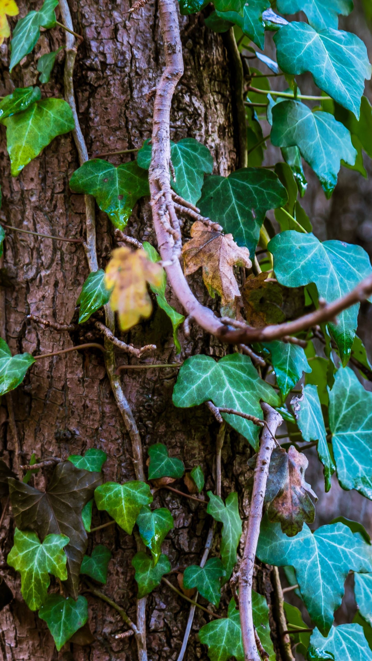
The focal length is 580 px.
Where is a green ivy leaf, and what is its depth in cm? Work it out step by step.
Location: (161, 295)
Endpoints: (147, 241), (179, 352)
Size in pixels = sqrt((179 - 147)^2 + (352 - 241)^2) = 116 px
Physical size ≈ 7.4 cm
Depth = focal length * physical size / size in pixels = 580 * 7.4 / 116 = 37.0 cm
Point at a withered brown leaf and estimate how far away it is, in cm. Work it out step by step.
Location: (215, 260)
Endpoints: (193, 224), (236, 296)
Size in pixels = sqrt((236 - 193)^2 + (296 - 224)^2) = 84 px
Physical size ≈ 5.6 cm
Depth = focal length * physical size / size in pixels = 580 * 5.6 / 84 = 38.7 cm
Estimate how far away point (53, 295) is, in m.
0.434
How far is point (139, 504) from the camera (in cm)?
38.7
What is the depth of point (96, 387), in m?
0.425
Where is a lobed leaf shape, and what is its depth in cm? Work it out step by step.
Location: (57, 511)
Endpoints: (56, 465), (76, 596)
Size in pixels = sqrt((76 - 56)^2 + (596 - 465)^2) = 133 px
Physical size ≈ 9.1 cm
Depth = focal length * physical size / size in pixels = 580 * 9.1 / 133 = 39.7 cm
